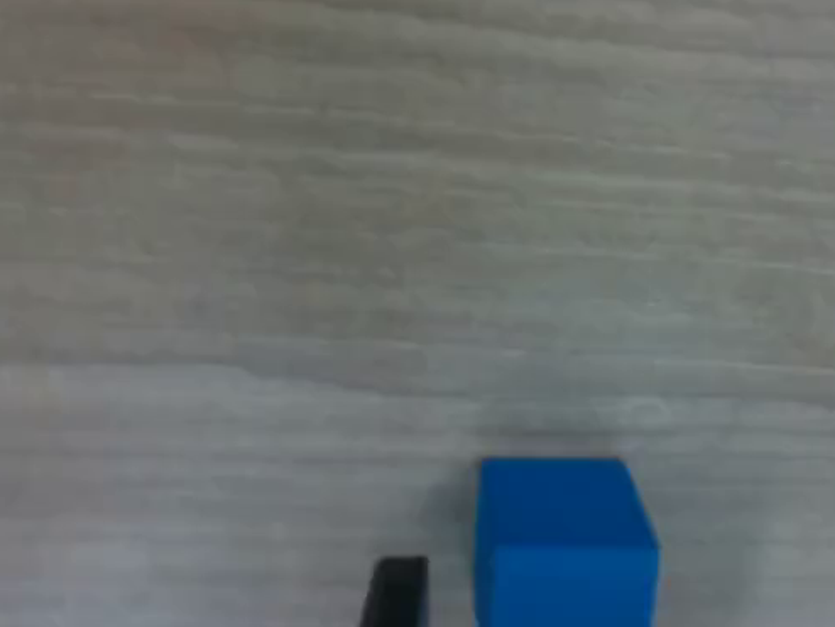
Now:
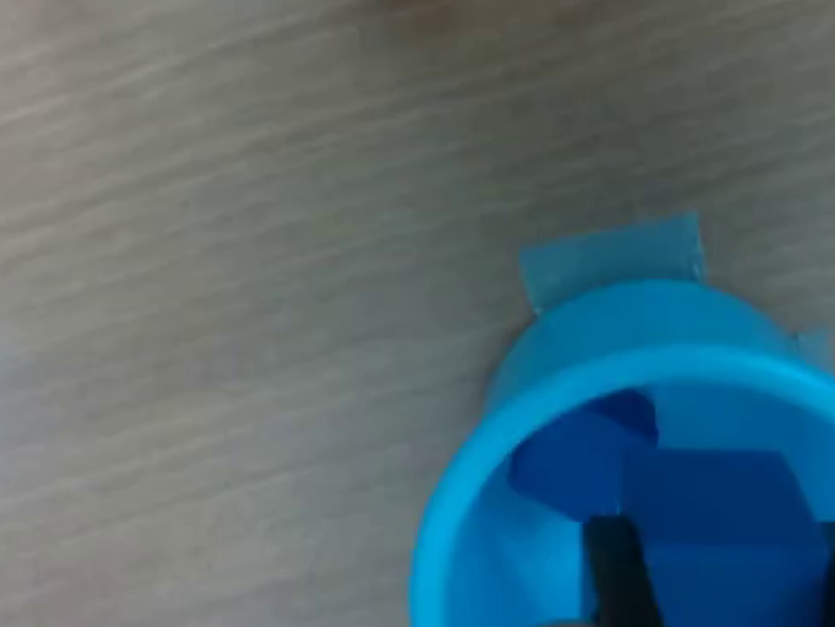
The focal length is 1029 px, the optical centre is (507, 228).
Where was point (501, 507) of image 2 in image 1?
out of view
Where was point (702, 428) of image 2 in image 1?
out of view
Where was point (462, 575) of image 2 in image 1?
out of view
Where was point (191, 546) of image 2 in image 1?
out of view
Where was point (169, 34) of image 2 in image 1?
out of view
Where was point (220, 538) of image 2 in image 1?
out of view
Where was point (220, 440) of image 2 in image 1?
out of view
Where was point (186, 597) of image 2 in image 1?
out of view
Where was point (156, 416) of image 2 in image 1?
out of view
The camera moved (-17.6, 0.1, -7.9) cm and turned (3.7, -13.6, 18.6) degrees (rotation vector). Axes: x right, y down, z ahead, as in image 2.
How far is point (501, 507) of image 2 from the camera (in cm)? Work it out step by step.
Same point in image 1: out of view, so can't triangulate
Depth by eye ≈ 24.5 cm
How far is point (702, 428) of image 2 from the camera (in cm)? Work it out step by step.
Same point in image 1: out of view, so can't triangulate
Depth by eye ≈ 25.4 cm
